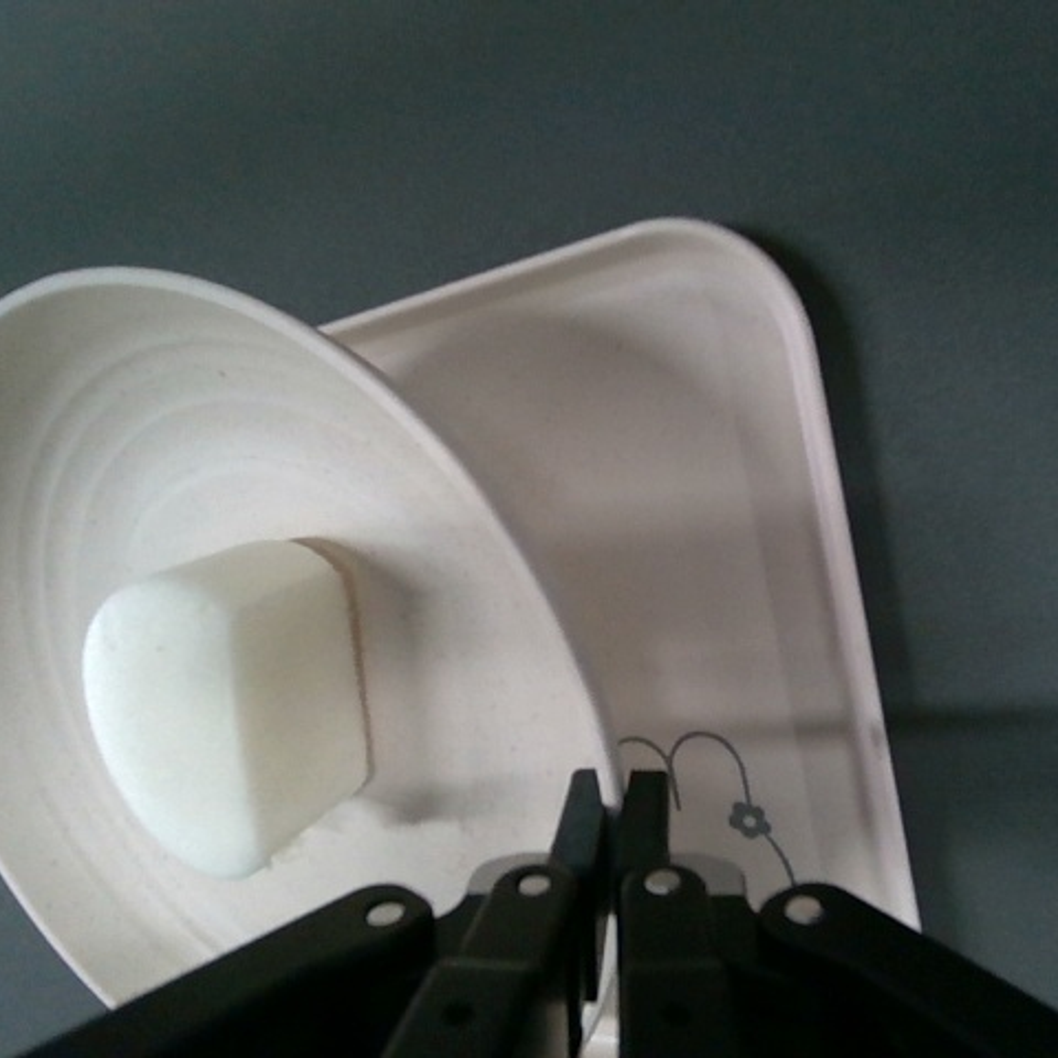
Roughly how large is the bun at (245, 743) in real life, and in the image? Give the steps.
True size ≈ 6.4 cm
Opposite edges: (190, 561), (278, 852)
Apparent size = √((278 − 190)² + (852 − 561)²) = 304 px
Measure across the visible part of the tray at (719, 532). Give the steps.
True size ≈ 16.6 cm
Opposite edges: (527, 260), (905, 835)
Apparent size = √((905 − 527)² + (835 − 260)²) = 688 px
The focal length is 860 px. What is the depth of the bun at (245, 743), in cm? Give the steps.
Depth = focal length × true size ÷ apparent size = 860 × 6.4 ÷ 304 = 18.1 cm
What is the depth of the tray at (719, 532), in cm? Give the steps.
Depth = focal length × true size ÷ apparent size = 860 × 16.6 ÷ 688 = 20.8 cm
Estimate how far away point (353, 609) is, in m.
0.193
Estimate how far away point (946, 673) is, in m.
0.195
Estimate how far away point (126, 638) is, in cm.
17.0
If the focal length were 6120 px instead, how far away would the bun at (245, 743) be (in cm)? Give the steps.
Depth = focal length × true size ÷ apparent size = 6120 × 6.4 ÷ 304 = 128.8 cm
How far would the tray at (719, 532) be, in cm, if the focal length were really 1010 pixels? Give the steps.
Depth = focal length × true size ÷ apparent size = 1010 × 16.6 ÷ 688 = 24.4 cm
